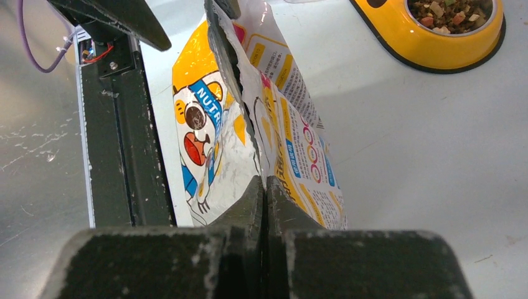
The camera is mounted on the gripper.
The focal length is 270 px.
[request] Please say distance from gripper finger tip until the yellow feeder.
[reply] My estimate: 43.2 cm.
